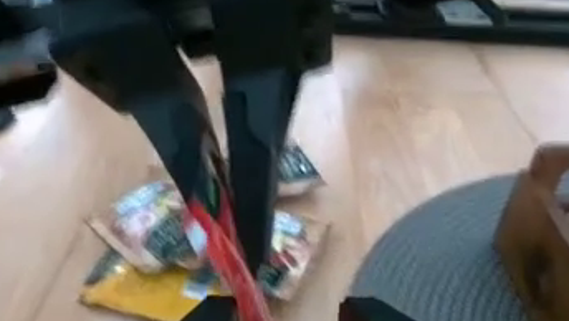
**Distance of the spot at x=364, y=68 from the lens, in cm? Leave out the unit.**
52.9

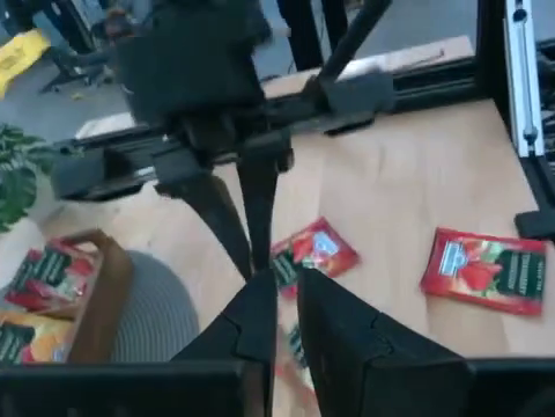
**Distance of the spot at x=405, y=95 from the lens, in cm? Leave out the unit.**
47.2

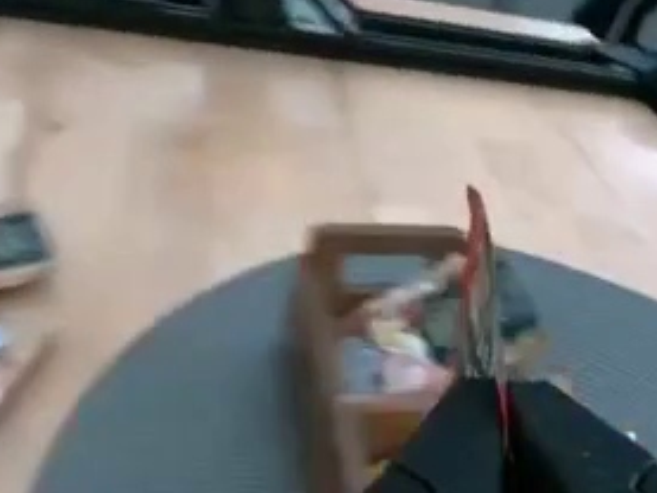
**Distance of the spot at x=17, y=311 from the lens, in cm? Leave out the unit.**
33.8

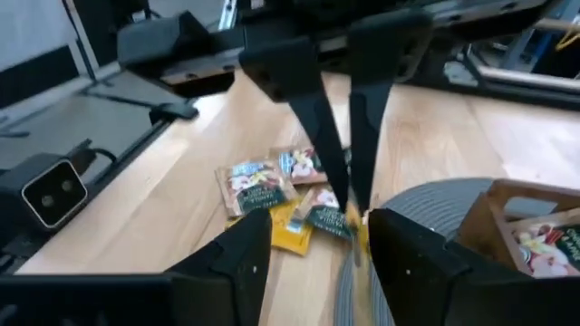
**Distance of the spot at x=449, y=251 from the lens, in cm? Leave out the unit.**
6.9

